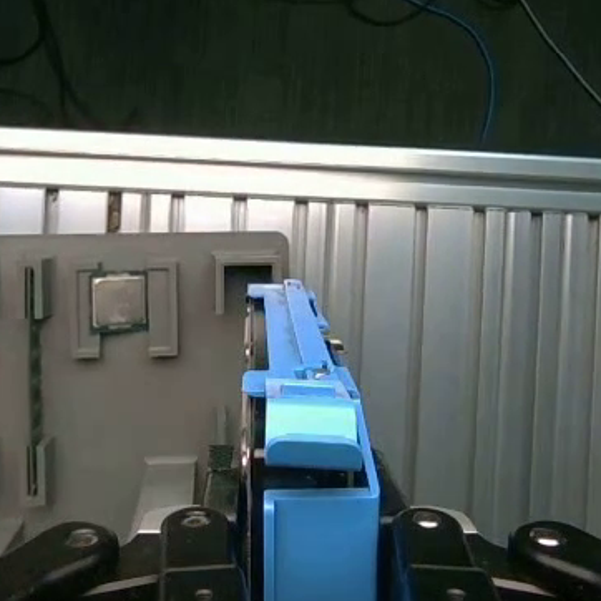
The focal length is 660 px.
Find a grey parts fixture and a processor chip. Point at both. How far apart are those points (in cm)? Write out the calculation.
Grey parts fixture: pixel (67, 364), depth ≈ 40.6 cm
Processor chip: pixel (118, 299), depth ≈ 40.1 cm
Offset across the image ≈ 5.2 cm
Depth offset = 40.6 - 40.1 = 0.5 cm
Total distance = sqrt(offset across the image^2 + depth offset^2) = sqrt(5.2^2 + 0.5^2) = 5.2 cm
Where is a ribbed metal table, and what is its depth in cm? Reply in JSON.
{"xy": [530, 314], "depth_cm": 43.6}
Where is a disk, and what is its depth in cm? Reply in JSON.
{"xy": [314, 480], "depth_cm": 11.9}
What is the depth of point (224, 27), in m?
1.26
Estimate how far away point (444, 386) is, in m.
0.43
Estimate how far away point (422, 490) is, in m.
0.43
